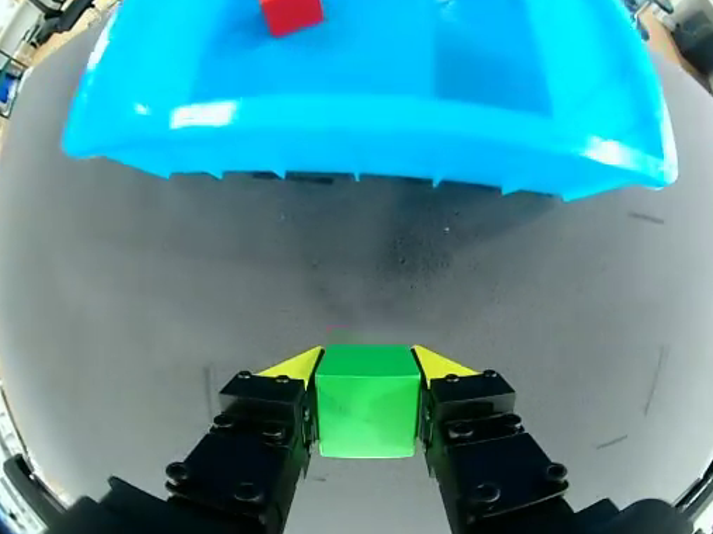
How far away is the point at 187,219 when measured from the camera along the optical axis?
138 mm

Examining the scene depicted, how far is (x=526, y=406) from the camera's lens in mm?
130

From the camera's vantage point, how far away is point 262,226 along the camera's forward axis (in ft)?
0.444

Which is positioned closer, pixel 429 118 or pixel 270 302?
pixel 429 118

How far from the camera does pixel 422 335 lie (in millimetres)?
132

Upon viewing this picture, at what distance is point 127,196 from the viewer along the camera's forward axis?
13.9cm

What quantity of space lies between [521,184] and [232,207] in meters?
0.135

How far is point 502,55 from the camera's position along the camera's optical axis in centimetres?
12.0

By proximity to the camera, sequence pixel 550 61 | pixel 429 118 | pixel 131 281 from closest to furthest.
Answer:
pixel 429 118
pixel 550 61
pixel 131 281

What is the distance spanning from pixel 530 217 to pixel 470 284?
0.046 metres

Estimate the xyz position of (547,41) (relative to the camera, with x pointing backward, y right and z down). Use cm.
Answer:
(-10.5, 10.7, -12.7)

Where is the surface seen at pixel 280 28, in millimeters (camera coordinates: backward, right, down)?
(-118, -44, -126)

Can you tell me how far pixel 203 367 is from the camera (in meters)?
0.142

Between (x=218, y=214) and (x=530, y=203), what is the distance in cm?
15.5

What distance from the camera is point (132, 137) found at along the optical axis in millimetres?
68

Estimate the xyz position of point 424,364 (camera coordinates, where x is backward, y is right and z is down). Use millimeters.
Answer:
(-94, 22, 33)

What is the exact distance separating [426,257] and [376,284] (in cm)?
2.6

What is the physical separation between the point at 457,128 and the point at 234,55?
0.484ft

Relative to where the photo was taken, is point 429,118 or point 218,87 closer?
point 429,118

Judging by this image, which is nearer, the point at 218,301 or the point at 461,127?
the point at 461,127

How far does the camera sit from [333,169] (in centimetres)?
12.1

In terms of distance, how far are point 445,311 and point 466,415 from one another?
0.213 feet

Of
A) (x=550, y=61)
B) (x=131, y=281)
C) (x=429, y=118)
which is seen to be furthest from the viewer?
(x=131, y=281)
